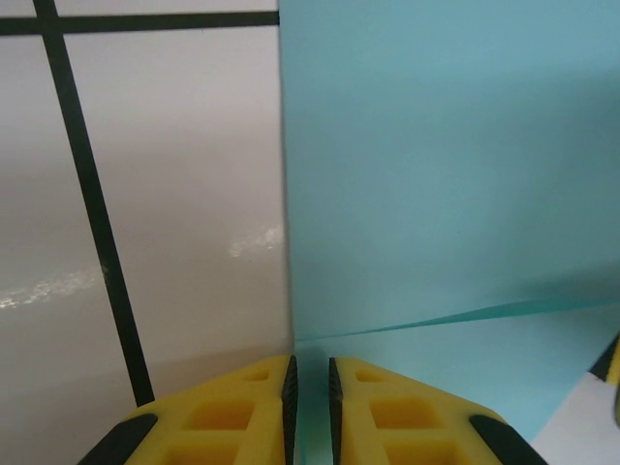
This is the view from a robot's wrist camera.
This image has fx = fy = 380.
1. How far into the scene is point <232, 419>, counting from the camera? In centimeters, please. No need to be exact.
7 centimeters
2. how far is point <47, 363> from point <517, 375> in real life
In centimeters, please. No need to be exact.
13 centimeters
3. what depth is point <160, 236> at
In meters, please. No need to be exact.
0.09 meters
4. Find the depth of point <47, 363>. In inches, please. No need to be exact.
3 inches
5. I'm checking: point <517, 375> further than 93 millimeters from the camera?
yep
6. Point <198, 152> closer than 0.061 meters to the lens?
nope
